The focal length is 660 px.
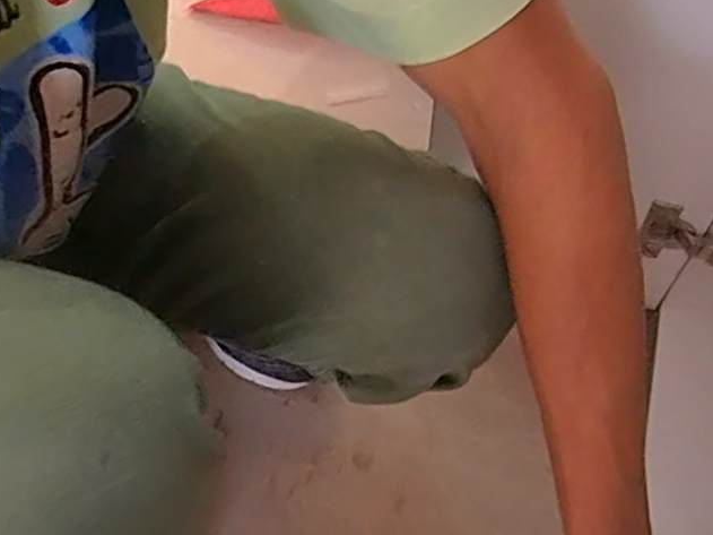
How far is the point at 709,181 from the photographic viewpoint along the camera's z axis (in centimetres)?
46.3

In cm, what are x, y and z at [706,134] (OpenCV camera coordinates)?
(24.3, -9.2, 43.3)

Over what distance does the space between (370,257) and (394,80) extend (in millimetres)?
694

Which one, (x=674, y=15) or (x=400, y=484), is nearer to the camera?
(x=674, y=15)

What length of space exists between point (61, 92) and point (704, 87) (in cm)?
37.3

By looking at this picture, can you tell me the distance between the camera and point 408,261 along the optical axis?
0.902ft

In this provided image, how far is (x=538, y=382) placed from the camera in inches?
11.48

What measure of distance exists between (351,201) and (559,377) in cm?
11.9

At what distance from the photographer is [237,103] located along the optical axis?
0.363m

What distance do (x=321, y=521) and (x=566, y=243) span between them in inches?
15.02

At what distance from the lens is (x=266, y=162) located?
1.060 feet

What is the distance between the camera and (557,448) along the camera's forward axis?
0.961 feet

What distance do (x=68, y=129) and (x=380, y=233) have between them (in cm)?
12.5

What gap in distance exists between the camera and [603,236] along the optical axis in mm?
261

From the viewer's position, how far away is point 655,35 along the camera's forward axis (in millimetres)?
402

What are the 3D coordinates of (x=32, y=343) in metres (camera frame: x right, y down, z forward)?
(-0.076, 0.018, 0.165)

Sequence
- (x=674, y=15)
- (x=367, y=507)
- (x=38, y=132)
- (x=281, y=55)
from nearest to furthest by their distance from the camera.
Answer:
(x=38, y=132)
(x=674, y=15)
(x=367, y=507)
(x=281, y=55)

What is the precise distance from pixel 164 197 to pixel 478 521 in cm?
39.3

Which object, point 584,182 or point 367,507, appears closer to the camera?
point 584,182

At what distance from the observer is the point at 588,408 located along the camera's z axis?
0.278m

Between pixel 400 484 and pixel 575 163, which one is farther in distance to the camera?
pixel 400 484

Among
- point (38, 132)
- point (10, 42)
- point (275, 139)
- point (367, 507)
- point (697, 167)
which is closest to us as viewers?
point (10, 42)

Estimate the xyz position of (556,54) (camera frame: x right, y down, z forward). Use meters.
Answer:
(0.081, -0.085, 0.257)
